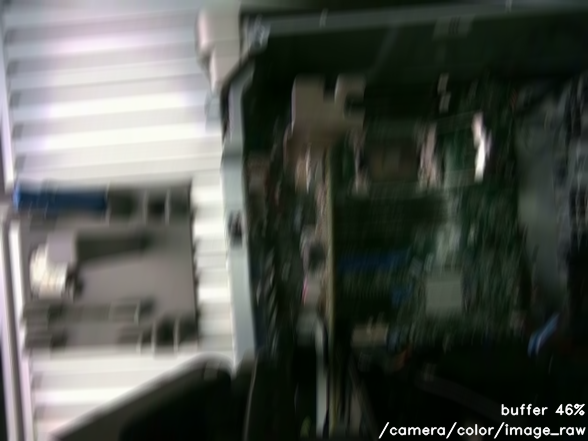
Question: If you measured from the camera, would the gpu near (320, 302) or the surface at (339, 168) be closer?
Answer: The gpu near (320, 302).

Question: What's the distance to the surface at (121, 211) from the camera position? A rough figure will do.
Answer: 43 centimetres.

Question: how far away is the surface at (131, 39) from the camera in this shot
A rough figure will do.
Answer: 45 centimetres.

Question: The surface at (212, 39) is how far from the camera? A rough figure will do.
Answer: 27 centimetres.

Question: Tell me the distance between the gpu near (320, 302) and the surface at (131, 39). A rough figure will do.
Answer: 45 centimetres.

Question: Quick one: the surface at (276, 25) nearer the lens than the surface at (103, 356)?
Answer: Yes.

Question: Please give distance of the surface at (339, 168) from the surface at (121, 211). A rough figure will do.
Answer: 26 centimetres.

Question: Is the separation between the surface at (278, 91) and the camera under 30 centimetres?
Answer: No.

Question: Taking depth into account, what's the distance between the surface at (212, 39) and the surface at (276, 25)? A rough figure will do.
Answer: 5 centimetres.

